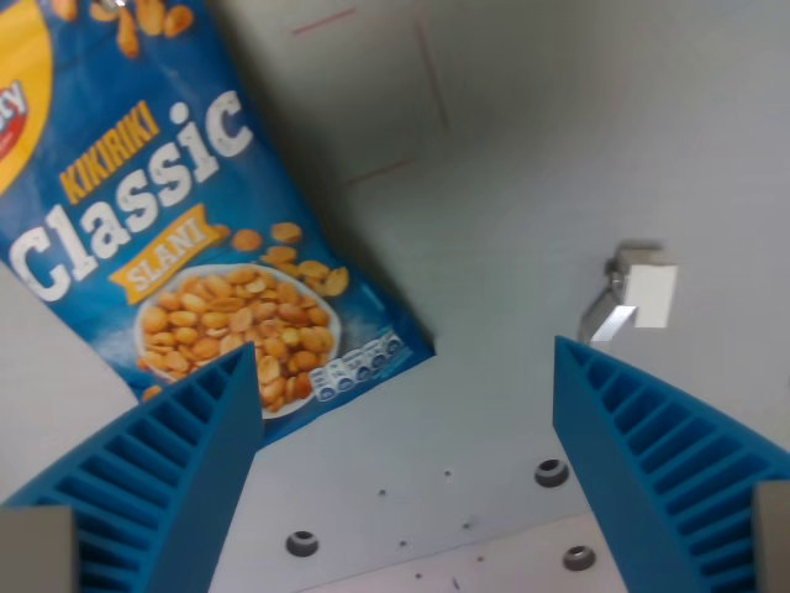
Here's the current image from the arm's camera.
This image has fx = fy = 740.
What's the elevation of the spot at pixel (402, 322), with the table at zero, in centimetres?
1.7

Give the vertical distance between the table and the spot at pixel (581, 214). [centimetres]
0.0

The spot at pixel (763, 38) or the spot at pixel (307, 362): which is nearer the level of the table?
spot at pixel (763, 38)

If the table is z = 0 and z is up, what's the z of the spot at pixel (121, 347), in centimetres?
2.8

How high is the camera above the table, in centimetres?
32.7

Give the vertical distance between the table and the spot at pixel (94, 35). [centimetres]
3.5

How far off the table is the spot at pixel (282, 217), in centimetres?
4.3

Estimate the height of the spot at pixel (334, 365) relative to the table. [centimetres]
2.8

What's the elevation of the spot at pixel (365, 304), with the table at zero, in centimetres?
2.9

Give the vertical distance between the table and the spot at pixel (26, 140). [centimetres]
3.1

